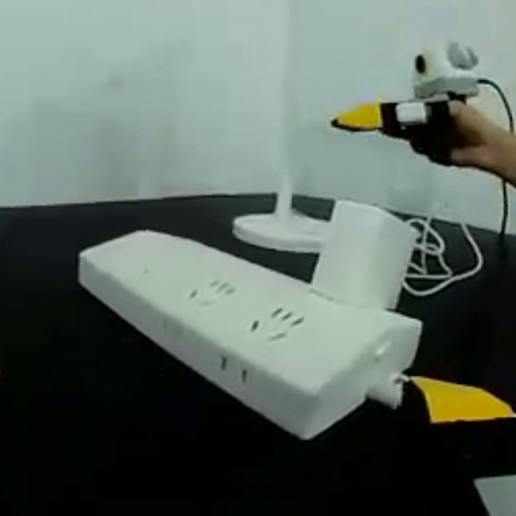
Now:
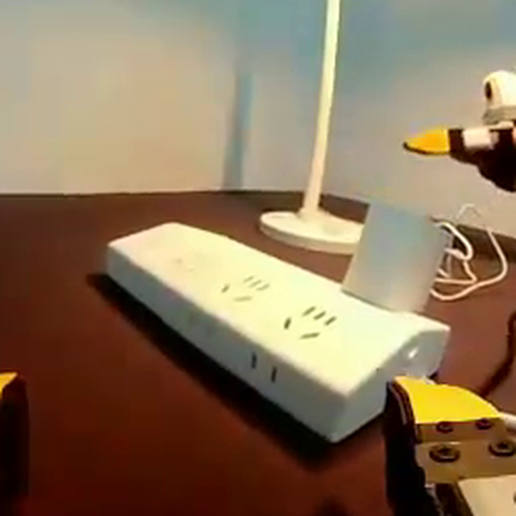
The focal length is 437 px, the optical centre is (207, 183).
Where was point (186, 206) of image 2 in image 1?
[156, 213]
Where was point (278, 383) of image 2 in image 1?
[248, 384]
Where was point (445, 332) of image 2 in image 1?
[417, 327]
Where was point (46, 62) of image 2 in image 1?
[14, 73]
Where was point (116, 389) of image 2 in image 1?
[90, 396]
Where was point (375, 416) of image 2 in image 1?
[346, 414]
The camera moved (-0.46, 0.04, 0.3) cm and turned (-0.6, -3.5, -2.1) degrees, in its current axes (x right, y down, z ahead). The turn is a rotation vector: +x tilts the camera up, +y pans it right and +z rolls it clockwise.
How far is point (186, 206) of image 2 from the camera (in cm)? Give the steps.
Match in image 1: (156, 213)
Lens distortion: small
With the camera's turn undone = (156, 213) rotated by (0.6, 3.5, 2.1) degrees = (182, 207)
Shift in x = 182 − 186 = -4 px, too small to triangulate
Depth by eye ≈ 64.5 cm
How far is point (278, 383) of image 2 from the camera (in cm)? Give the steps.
Match in image 1: (248, 384)
Lens distortion: too large to triangulate
Depth by eye ≈ 16.5 cm
